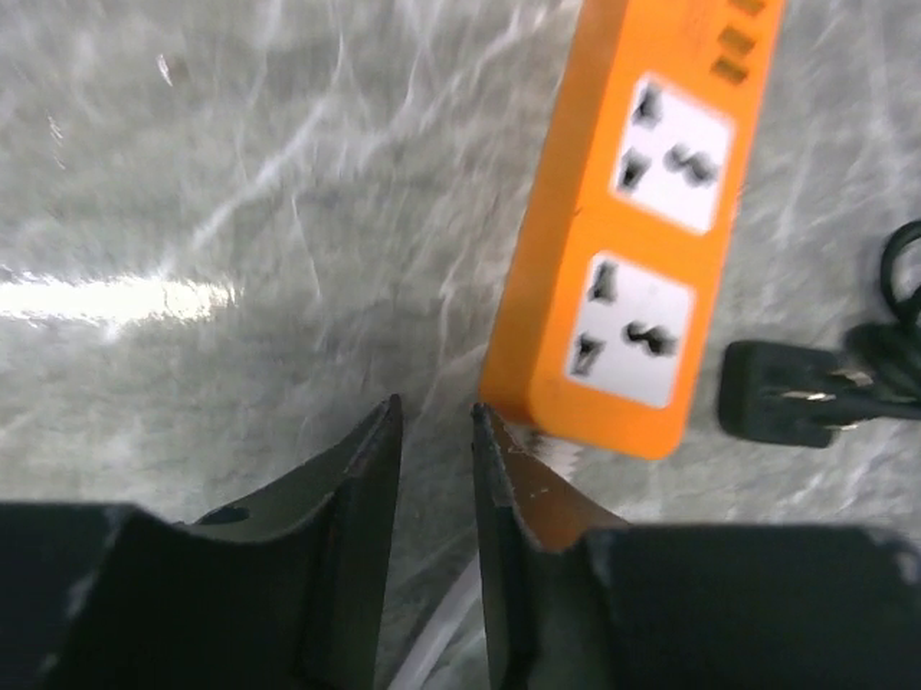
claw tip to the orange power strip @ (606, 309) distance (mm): 52
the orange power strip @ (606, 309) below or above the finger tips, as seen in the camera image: above
